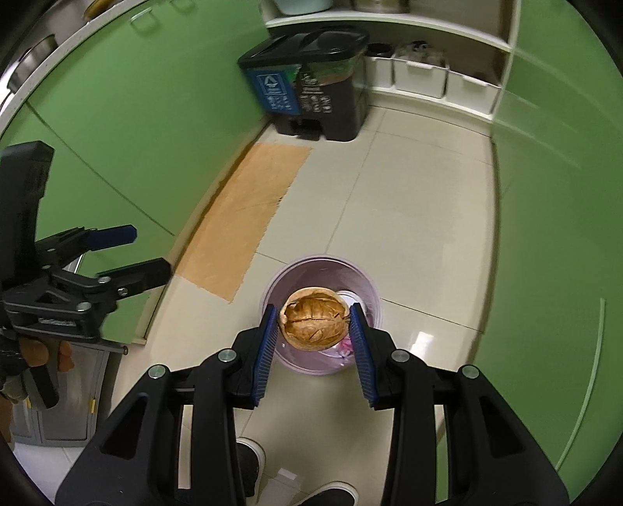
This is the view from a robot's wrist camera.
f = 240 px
depth of the point at [212, 185] ... 79.5 centimeters.
the point at [446, 235]/the point at [214, 419] farther from lens ... The point at [446, 235].
the point at [373, 174] distance from lens ... 73.0 centimeters.
the point at [352, 251] distance to camera ... 64.2 centimeters.
the point at [442, 321] distance from lens ... 51.7 centimeters.
depth reading for the point at [230, 335] ... 62.0 centimeters.
